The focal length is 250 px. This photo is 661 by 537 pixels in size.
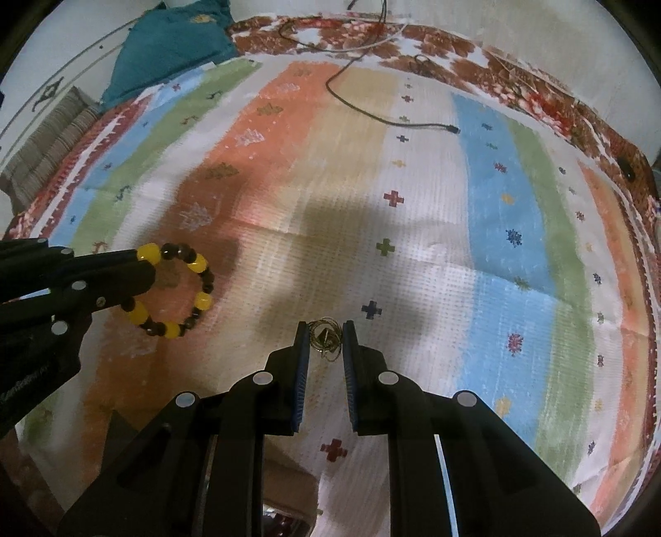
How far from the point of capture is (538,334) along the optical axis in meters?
0.182

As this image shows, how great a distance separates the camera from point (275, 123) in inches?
11.56

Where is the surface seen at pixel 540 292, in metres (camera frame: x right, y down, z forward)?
(0.220, 0.023, 0.197)

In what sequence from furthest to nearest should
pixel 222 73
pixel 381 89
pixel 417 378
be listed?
pixel 222 73 → pixel 381 89 → pixel 417 378

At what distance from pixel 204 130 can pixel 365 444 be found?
41.1 cm

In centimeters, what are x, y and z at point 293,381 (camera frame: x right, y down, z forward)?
(-1.2, 3.7, 7.9)

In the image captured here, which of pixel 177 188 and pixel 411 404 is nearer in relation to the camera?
pixel 411 404

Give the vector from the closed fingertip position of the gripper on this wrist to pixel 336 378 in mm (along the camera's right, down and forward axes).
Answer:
(4, 44, 47)

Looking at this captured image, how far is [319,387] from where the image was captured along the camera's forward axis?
0.568 feet

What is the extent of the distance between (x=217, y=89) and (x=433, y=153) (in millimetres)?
394

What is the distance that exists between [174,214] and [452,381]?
12.14 inches

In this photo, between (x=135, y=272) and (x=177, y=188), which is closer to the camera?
(x=135, y=272)

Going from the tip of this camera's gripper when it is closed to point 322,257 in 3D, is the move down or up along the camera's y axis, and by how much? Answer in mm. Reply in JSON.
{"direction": "up", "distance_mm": 47}

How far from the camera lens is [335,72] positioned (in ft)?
1.197

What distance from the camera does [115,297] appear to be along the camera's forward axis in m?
0.086

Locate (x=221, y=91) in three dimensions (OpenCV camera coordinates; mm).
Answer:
(-197, -326, 346)

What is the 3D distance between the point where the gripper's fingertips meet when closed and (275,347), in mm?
72

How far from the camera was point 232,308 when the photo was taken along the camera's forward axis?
19.6cm

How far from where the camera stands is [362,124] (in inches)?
11.62

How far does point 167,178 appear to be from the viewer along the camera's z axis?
9.92 inches

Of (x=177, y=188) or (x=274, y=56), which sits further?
(x=274, y=56)

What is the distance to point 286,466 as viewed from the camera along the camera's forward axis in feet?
0.481

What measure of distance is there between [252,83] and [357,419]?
0.496m

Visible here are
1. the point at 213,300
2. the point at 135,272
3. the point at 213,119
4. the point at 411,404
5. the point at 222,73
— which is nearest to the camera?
the point at 411,404

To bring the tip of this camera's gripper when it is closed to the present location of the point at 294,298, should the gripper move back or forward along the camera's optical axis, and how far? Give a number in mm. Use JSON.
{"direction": "forward", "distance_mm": 73}

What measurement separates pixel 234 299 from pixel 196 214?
4.18 inches

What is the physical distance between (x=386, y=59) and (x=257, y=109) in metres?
0.344
